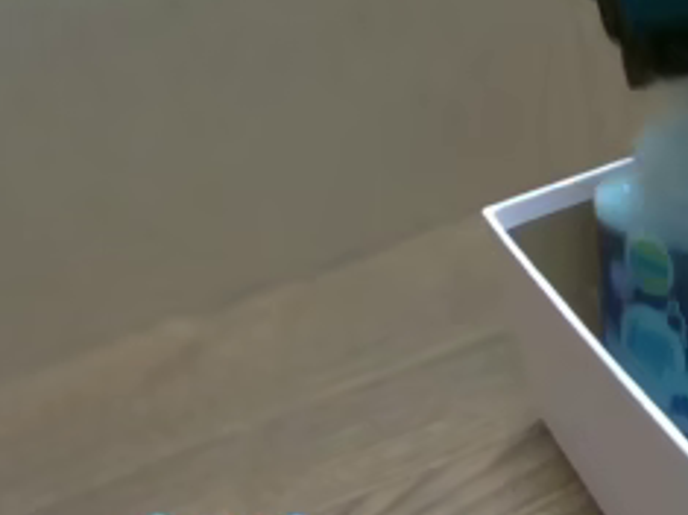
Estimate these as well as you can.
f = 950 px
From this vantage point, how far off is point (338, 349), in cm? 52.8 cm
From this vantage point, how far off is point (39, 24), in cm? 56.3 cm
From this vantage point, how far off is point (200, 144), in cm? 59.8 cm
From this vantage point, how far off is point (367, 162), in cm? 61.1 cm
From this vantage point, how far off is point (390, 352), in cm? 50.5 cm
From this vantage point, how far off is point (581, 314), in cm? 38.4 cm
